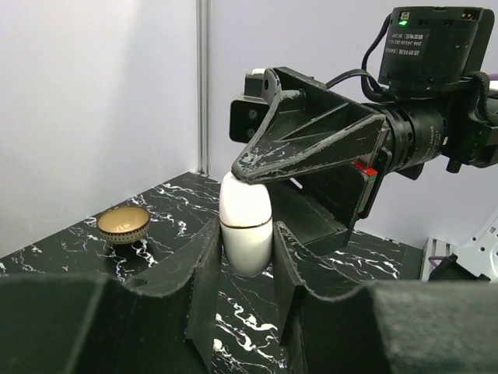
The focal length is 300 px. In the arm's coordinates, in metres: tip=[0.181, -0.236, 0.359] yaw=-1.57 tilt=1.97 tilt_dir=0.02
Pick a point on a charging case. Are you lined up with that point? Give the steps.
Charging case: pixel (245, 226)
Spot straight below the gripper: (246, 229)
Gap right in the picture ≈ -0.001 m
Gap up in the picture ≈ -0.021 m
Picture right, in the arm's axes = (cos(yaw), sin(yaw)) = (cos(-1.57), sin(-1.57)) = (0.001, -1.000)
Picture up, in the arm's axes = (-sin(yaw), cos(yaw)) = (1.000, 0.001)
Move = gap right × picture right + gap up × picture up = -0.001 × (0.001, -1.000) + (-0.021) × (1.000, 0.001) = (-0.021, 0.001) m
Target = tip + move = (0.181, -0.236) + (-0.021, 0.001) = (0.160, -0.235) m
Length of the move = √((-0.021)² + 0.001²) = 0.021 m
Lined up (within 0.02 m)? 0.021 ≥ 0.02, so no
